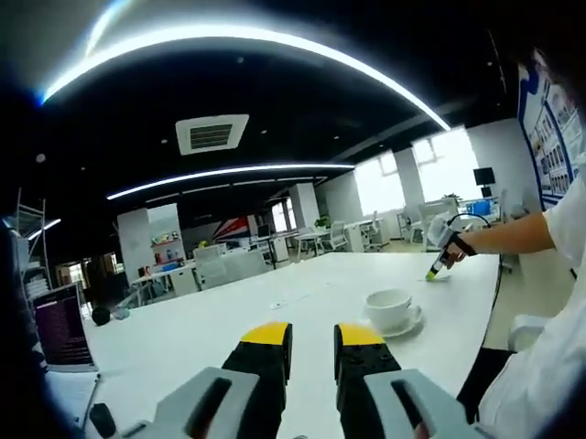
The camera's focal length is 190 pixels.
Of the white saucer at (x=401, y=330) and the white table at (x=229, y=321), the one with the larger depth is the white table.
Of point (x=323, y=199) and point (x=178, y=367), the more remote from the camera is point (x=323, y=199).
The z-distance from the camera to point (x=450, y=117) is 2594 mm.
Relative to the camera, point (x=309, y=201) sits at a depth of 6010 mm.
The camera sees point (x=457, y=183) at a depth of 3216 mm.
